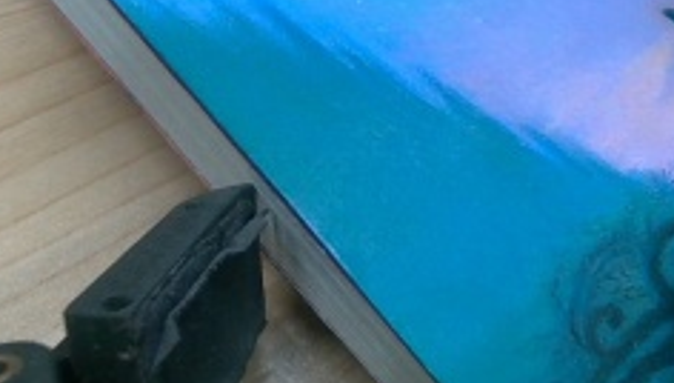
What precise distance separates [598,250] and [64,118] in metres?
0.110

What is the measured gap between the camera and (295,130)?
9.1 cm

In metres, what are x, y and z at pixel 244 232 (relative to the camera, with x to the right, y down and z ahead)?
(-0.012, 0.006, 0.088)

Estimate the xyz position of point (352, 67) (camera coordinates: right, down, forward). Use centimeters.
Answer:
(0.3, -2.0, 9.8)

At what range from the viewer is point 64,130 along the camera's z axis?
0.137 meters

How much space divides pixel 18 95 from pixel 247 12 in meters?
0.066

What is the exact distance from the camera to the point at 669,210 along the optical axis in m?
0.094

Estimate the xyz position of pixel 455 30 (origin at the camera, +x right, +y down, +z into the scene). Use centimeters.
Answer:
(2.1, -2.8, 10.6)

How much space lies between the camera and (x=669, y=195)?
0.096m

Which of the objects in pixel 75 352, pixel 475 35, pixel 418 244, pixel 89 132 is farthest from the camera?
pixel 89 132

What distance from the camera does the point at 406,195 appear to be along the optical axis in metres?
0.089

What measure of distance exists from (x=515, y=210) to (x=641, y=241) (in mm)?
21

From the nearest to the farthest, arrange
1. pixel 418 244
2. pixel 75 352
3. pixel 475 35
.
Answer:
pixel 75 352 → pixel 418 244 → pixel 475 35

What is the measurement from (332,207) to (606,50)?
0.217ft

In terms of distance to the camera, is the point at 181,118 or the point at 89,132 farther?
the point at 89,132

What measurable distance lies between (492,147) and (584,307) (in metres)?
0.028

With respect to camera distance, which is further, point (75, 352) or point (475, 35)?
point (475, 35)

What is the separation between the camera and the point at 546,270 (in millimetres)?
87

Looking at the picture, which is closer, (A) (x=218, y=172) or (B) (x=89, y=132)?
(A) (x=218, y=172)

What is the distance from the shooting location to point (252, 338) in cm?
9.0

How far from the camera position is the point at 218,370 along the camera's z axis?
8.1 cm

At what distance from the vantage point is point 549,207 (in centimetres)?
9.2
